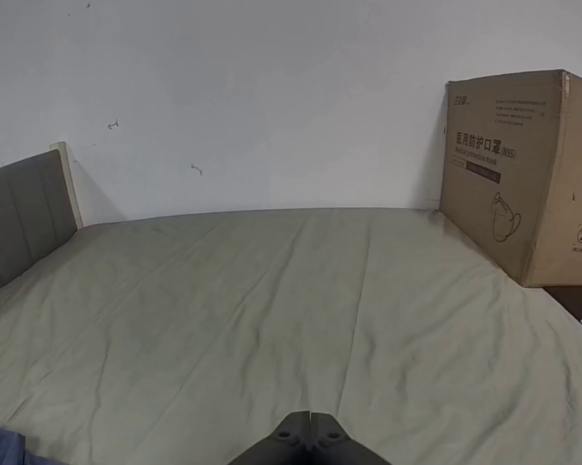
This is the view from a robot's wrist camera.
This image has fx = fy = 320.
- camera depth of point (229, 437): 0.304 meters
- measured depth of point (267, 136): 1.105 meters
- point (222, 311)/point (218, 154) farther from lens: Point (218, 154)
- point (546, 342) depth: 0.406 meters
